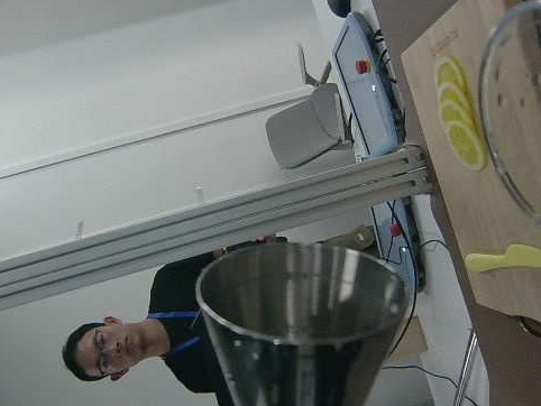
Distance of pixel (144, 49) relative to pixel (510, 135)?
(1) 268.8 centimeters (2) 584.3 centimeters
Answer: (1)
What depth does the camera see pixel (519, 123) at?
(1) 8.1 centimeters (2) 14.8 centimeters
Answer: (2)
How far is it from pixel (263, 103) over to pixel (430, 372)?
(1) 165.8 centimeters (2) 262.2 centimeters (3) 104.9 centimeters (4) 66.3 centimeters
Answer: (1)
Which object lies further away from the lens, pixel (430, 372) or pixel (144, 49)?
(1) pixel (430, 372) (2) pixel (144, 49)
Answer: (2)
How far does pixel (341, 190) lie from the point of view of this shot?
(1) 70.4 centimeters (2) 8.1 centimeters (3) 16.6 centimeters (4) 34.2 centimeters
Answer: (1)
